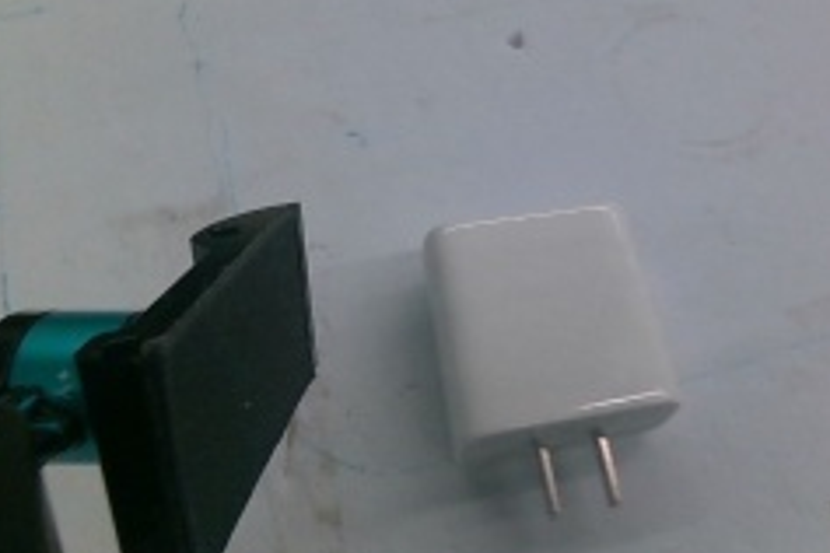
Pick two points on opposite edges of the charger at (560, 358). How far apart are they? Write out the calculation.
Real span ~ 4.7 cm
Endpoints: (438, 380), (662, 341)
Apparent span = sqrt((662 - 438)**2 + (380 - 341)**2) = 227 px
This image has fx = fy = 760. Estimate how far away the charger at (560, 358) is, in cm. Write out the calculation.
Distance = focal length * real span / apparent span = 760 * 4.7 / 227 = 15.7 cm
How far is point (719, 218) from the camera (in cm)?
20.8
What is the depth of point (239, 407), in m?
0.086
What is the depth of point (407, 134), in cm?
21.2
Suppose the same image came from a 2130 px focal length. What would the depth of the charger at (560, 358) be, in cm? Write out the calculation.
Distance = focal length * real span / apparent span = 2130 * 4.7 / 227 = 44.1 cm
